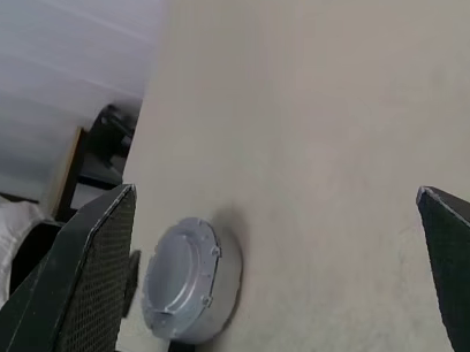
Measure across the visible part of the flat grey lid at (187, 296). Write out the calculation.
Actual size ≈ 8.1 cm
Opposite edges: (175, 340), (209, 222)
Apparent size = √((209 - 175)² + (340 - 222)²) = 123 px
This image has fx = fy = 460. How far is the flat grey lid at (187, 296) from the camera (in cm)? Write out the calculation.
Depth = focal length × actual size / apparent size = 460 × 8.1 / 123 = 30.3 cm
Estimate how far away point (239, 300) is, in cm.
30.1
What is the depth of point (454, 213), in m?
0.088
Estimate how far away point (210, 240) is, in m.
0.311
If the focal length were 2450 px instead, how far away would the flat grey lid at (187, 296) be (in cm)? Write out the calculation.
Depth = focal length × actual size / apparent size = 2450 × 8.1 / 123 = 161.3 cm
